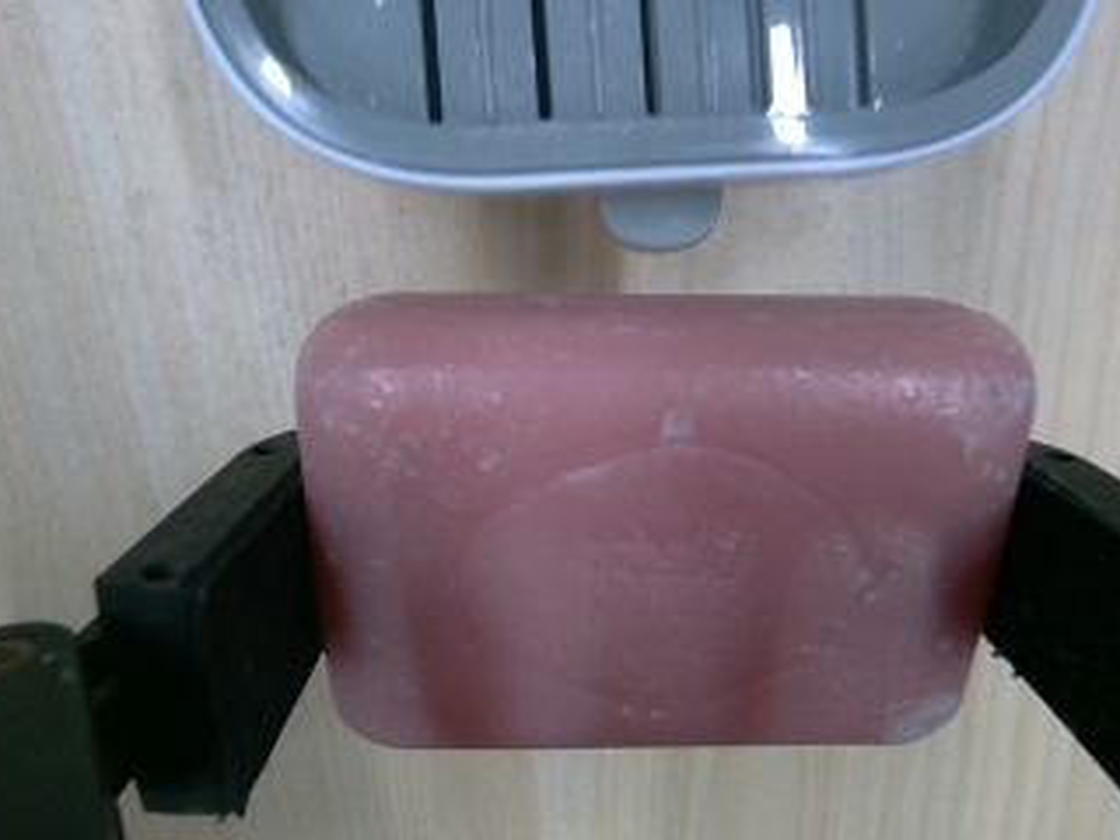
Input: Set the gripper width for the pink soap bar: how wide is it?
Output: Looks like 4.6 cm.
Input: Depth estimate for the pink soap bar, please.
Output: Close to 7.1 cm.
